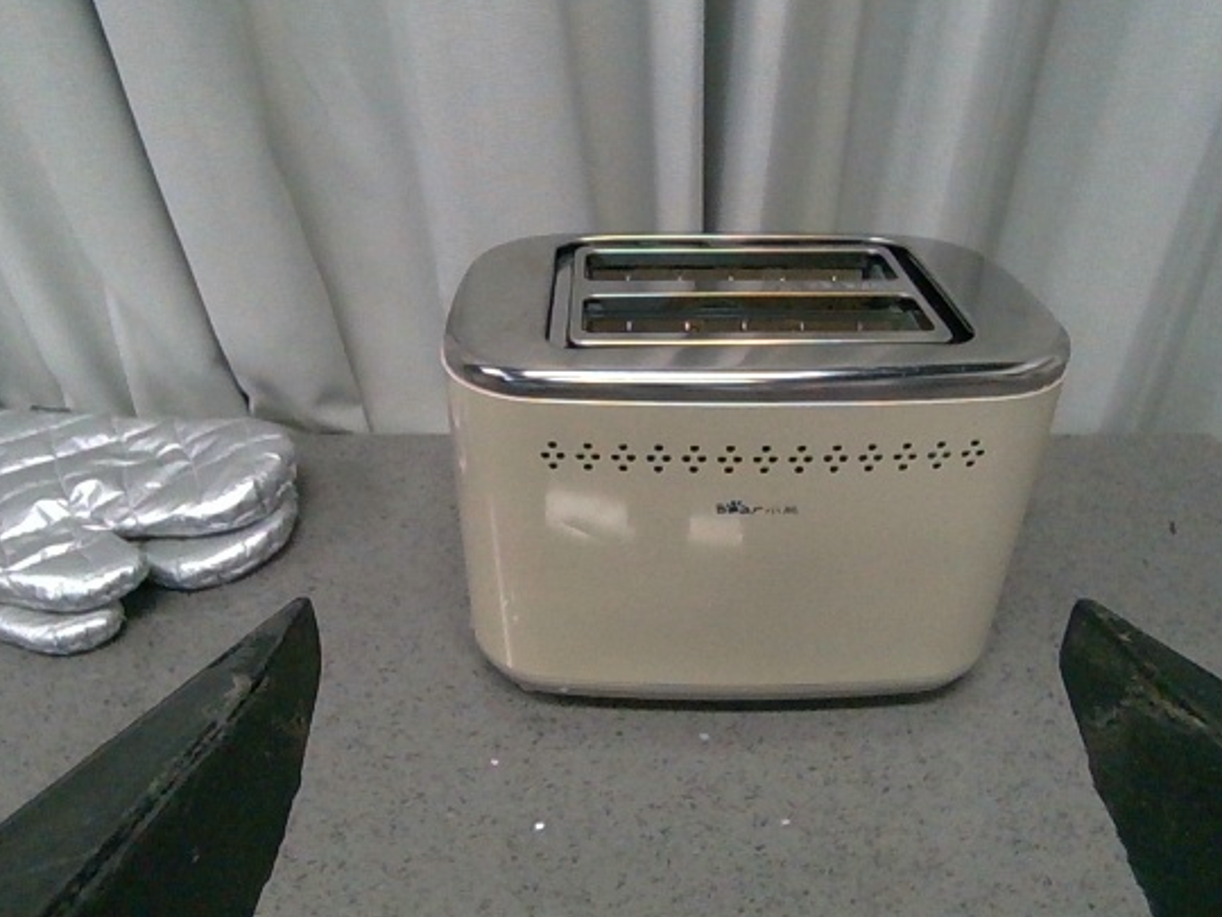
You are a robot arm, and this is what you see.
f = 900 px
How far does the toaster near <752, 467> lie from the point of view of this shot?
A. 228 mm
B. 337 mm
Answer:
B. 337 mm
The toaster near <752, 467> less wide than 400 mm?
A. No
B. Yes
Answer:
B. Yes
